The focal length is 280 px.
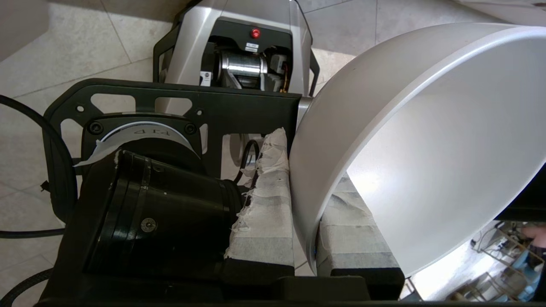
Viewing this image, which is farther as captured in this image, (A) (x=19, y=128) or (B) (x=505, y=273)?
(B) (x=505, y=273)

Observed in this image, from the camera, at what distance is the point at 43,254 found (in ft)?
4.125

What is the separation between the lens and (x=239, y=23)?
872 millimetres

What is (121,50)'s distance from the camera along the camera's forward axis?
38.96 inches

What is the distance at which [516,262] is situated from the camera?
3.179 meters

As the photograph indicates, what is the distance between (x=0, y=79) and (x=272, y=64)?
0.902 meters

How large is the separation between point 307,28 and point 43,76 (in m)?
0.925

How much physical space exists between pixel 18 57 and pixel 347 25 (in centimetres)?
125.8

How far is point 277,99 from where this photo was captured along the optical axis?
0.310 metres

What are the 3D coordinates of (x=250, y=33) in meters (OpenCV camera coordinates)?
(-0.077, -0.398, 0.898)

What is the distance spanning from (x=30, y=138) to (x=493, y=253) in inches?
189.65

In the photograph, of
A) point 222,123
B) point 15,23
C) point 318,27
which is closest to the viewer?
point 222,123

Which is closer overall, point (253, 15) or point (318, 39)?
point (253, 15)

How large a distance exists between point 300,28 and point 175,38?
0.406m

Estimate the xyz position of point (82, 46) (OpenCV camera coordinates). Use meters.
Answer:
(-0.661, -0.380, 0.950)

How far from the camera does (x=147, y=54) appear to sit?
3.359 ft

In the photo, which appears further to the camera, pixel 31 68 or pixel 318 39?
pixel 318 39

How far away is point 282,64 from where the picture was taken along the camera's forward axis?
0.951 meters

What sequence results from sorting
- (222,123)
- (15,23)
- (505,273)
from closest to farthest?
(222,123)
(15,23)
(505,273)

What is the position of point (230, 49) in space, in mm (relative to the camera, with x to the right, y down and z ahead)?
(-144, -357, 924)

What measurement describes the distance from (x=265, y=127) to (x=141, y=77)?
923 mm

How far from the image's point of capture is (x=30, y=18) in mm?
870

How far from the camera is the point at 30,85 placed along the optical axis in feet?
3.098
